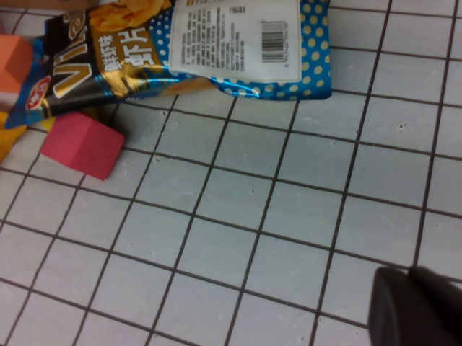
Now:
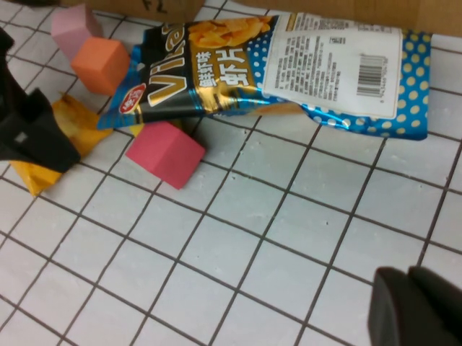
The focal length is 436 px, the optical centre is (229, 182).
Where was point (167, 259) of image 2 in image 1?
[101, 251]
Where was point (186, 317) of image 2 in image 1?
[127, 305]
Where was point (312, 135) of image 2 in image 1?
[229, 108]
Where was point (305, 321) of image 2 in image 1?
[242, 288]
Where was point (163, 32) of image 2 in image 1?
[65, 21]
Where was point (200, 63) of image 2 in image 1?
[103, 48]
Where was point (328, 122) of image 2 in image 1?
[239, 93]
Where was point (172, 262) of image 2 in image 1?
[106, 253]
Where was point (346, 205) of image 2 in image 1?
[268, 171]
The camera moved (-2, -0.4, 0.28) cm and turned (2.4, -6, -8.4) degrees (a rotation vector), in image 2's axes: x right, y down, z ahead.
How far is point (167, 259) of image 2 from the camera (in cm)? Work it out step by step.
Same point in image 1: (101, 251)
Lens distortion: small
Without the rotation = (101, 251) rotated by (-2.4, 6, 8.4) degrees = (139, 252)
Shift in x = 139 − 167 = -28 px
Pixels from centre = 139 − 229 = -90 px
Depth = (focal length × move right − pixels from centre × move ahead) ÷ shift = (436 × (-2) − (-90) × 0.28) ÷ (-28) = (-872 − (-25.2)) ÷ (-28) = -846.8 ÷ (-28) = 30.2 cm
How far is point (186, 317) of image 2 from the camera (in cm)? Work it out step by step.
Same point in image 1: (127, 305)
Lens distortion: small
Without the rotation = (127, 305) rotated by (-2.4, 6, 8.4) degrees = (155, 309)
Shift in x = 155 − 186 = -31 px
Pixels from centre = 155 − 229 = -74 px
Depth = (focal length × move right − pixels from centre × move ahead) ÷ shift = (436 × (-2) − (-74) × 0.28) ÷ (-31) = (-872 − (-20.72)) ÷ (-31) = -851.28 ÷ (-31) = 27.5 cm
